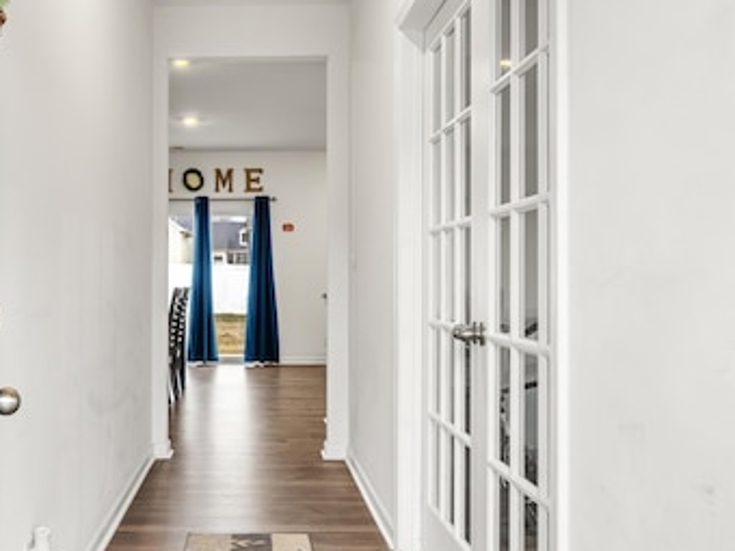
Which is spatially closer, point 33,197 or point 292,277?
point 33,197

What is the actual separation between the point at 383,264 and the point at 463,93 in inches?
37.4

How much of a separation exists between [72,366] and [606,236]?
5.52 ft

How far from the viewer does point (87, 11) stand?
7.87 feet

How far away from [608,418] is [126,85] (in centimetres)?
274

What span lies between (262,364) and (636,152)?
7.68 meters

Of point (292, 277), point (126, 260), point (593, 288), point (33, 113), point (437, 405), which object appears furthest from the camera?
point (292, 277)

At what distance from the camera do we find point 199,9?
13.4 ft

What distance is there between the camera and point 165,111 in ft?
13.3

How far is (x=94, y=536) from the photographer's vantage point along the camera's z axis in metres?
2.50

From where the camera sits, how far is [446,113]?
8.48ft

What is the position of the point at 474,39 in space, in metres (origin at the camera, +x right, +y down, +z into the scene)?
(0.31, -0.71, 2.20)

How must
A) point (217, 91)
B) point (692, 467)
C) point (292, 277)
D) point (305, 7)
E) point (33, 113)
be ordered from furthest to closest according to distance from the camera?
point (292, 277) > point (217, 91) > point (305, 7) > point (33, 113) > point (692, 467)

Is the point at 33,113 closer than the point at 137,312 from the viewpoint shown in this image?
Yes

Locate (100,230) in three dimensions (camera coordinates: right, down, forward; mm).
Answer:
(-1054, -180, 2640)

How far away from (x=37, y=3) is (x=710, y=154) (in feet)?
5.51

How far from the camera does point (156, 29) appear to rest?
4046mm

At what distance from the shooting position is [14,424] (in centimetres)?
163

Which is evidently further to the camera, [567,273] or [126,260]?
[126,260]

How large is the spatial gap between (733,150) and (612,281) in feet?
1.09

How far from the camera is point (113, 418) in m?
2.86

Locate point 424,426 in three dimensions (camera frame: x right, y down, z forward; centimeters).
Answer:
(20, 57, 278)

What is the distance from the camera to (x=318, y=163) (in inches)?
351
